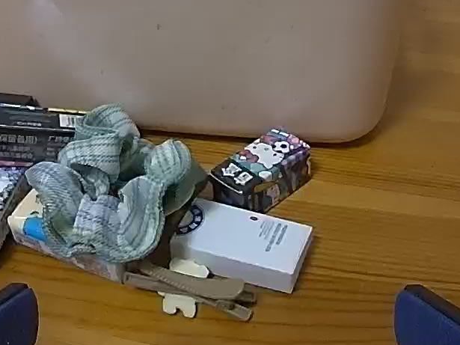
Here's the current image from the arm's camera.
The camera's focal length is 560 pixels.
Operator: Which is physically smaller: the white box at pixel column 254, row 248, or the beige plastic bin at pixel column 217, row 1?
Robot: the white box
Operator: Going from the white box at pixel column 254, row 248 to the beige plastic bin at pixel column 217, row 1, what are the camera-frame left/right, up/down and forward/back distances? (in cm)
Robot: left 1.7cm, then up 11.4cm, then forward 0.7cm
